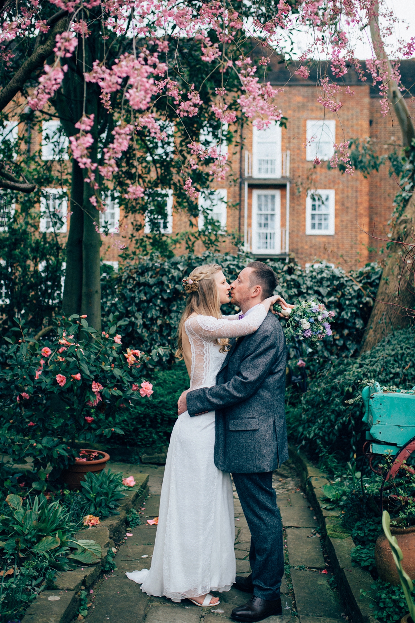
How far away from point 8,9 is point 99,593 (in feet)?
13.5

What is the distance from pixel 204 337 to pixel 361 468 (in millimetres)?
2009

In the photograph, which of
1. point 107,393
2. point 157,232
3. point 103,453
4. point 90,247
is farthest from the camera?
point 157,232

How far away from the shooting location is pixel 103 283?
25.4 feet

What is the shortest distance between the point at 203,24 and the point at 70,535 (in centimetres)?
341

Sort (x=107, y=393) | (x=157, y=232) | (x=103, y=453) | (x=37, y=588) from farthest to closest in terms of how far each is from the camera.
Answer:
1. (x=157, y=232)
2. (x=103, y=453)
3. (x=107, y=393)
4. (x=37, y=588)

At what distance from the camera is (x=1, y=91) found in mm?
3277

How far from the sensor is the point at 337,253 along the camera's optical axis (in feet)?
56.4

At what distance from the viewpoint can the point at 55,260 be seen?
25.7 ft

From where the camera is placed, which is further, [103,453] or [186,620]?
[103,453]

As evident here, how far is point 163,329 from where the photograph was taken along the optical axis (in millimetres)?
7445

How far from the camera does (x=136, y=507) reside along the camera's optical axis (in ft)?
14.0

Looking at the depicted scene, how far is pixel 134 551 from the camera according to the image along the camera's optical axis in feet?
11.6

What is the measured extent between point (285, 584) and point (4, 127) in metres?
5.68

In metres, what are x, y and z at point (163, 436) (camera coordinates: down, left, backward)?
(1.47, 0.52, -5.73)

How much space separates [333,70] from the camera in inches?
143

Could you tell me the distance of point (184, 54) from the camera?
639cm

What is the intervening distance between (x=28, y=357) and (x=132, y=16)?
241 cm

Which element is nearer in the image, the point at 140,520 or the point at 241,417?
the point at 241,417

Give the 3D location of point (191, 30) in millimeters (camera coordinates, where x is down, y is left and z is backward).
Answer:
(-1803, 101, -3133)

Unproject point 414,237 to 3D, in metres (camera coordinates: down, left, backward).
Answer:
(-0.71, -1.98, -4.66)

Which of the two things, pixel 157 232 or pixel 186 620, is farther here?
pixel 157 232

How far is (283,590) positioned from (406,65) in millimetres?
21135
